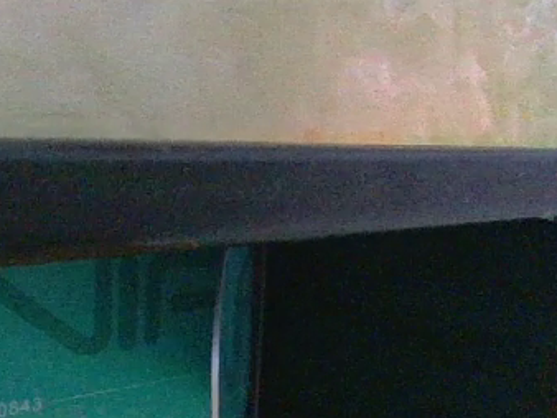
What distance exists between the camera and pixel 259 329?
0.155 meters

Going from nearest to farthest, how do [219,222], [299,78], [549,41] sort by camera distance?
[219,222] → [299,78] → [549,41]

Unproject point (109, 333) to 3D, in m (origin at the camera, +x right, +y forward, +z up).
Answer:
(-0.032, 0.120, -0.024)

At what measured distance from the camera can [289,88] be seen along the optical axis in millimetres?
163

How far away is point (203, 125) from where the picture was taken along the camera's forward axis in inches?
5.85

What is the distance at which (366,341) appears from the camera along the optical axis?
13.5 cm

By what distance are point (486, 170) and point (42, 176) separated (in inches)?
2.27

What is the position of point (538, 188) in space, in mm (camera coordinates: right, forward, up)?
(36, 94, 3)

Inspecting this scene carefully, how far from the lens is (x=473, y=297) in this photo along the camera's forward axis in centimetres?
11.7

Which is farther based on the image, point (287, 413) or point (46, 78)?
point (287, 413)

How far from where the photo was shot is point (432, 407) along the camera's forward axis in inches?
4.82

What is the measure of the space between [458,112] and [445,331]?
103 mm

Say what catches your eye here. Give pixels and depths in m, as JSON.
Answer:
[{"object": "black plastic bin", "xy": [172, 183], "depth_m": 0.057}]

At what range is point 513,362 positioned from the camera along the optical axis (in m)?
0.111

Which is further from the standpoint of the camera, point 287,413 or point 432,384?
point 287,413

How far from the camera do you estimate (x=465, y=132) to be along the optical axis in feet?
0.685

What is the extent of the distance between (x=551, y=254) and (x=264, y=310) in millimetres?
69

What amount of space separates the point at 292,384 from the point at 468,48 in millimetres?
118
